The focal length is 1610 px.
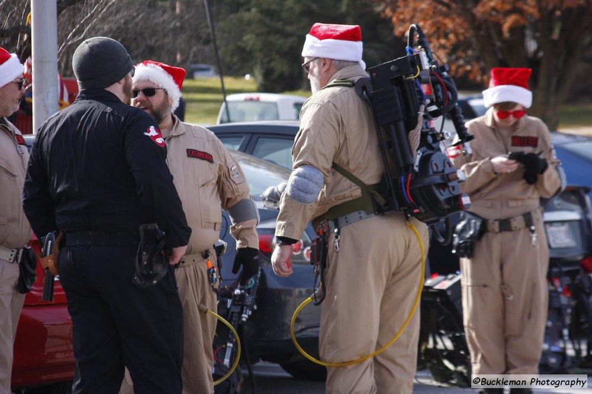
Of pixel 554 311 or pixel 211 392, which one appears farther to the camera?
pixel 554 311

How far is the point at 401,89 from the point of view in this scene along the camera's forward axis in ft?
25.0

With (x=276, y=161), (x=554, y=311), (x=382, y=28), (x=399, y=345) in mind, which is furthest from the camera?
(x=382, y=28)

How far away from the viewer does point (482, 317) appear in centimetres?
1028

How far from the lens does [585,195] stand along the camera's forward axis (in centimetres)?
1182

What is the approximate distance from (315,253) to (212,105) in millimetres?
58602

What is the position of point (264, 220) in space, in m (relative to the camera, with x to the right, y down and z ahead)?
(-0.19, 0.14, 9.86)

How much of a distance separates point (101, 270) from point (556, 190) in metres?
4.45

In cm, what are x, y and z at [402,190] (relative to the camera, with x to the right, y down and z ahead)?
(50, -3, 756)

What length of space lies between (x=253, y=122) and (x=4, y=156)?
6.08 m

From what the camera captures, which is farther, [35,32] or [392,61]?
[35,32]

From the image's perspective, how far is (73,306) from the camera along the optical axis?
6.84 metres

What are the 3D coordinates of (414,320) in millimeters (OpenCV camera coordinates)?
(586, 611, 7996)

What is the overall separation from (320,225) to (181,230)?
4.33 feet

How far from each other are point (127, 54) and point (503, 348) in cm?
422

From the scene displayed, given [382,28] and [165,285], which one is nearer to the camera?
[165,285]

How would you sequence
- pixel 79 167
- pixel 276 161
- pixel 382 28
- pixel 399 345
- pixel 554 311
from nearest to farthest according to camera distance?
pixel 79 167
pixel 399 345
pixel 554 311
pixel 276 161
pixel 382 28

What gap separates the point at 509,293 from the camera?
33.3 feet

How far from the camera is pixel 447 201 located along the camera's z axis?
7.64m

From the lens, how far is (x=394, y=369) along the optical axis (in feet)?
25.8

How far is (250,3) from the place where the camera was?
71.2 m

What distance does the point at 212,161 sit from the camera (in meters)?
8.09

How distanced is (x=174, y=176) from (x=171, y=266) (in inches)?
34.6
